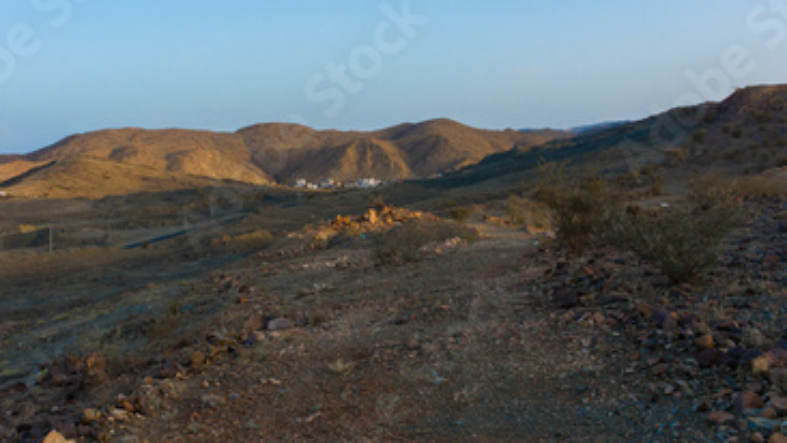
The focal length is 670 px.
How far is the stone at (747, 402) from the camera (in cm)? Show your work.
Endpoints: (734, 401), (763, 401)
Actual size ~ 20.2 cm
Size in pixels = 763 - 734 = 29 px
Depth = focal length * actual size / size in pixels = 670 * 20.2 / 29 = 466.7 cm
